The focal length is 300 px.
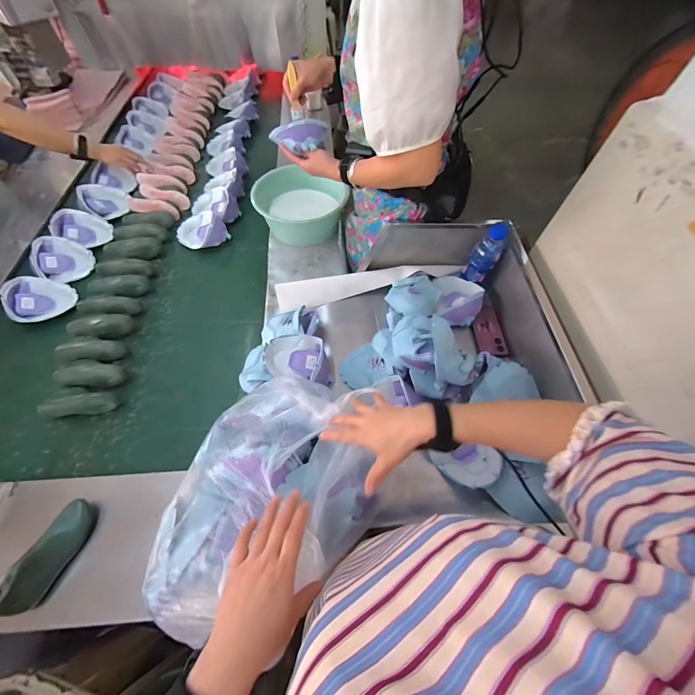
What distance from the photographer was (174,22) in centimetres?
149.9

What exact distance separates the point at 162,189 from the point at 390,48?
0.982 meters

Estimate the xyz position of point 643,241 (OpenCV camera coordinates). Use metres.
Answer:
(0.493, -0.176, 0.504)

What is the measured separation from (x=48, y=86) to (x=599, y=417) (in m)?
2.340

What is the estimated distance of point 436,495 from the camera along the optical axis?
24.81 inches

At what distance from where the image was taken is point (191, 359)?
82.9 centimetres

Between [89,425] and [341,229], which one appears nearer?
[89,425]

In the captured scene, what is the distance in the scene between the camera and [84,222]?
1.023 metres

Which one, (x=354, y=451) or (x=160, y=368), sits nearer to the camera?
(x=354, y=451)

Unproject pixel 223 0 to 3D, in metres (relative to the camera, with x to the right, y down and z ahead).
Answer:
(-0.589, -1.651, 1.438)

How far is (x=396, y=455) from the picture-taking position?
1.274ft

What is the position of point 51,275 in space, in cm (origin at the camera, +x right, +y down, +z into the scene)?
(-89.9, -21.7, 91.8)

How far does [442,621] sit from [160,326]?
936mm

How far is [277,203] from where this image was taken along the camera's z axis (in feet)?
3.371

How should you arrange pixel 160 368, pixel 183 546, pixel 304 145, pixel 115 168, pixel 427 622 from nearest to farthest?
1. pixel 427 622
2. pixel 183 546
3. pixel 304 145
4. pixel 160 368
5. pixel 115 168

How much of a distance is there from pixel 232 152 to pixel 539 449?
1477 millimetres

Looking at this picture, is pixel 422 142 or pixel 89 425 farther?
pixel 89 425

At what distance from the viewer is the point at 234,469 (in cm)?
45.6

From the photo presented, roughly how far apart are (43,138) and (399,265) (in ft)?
4.341

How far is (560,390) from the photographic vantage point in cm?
61.0

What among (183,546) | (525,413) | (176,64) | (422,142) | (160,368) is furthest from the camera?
(176,64)

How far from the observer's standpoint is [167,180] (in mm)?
1134

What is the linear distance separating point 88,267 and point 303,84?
0.839 meters
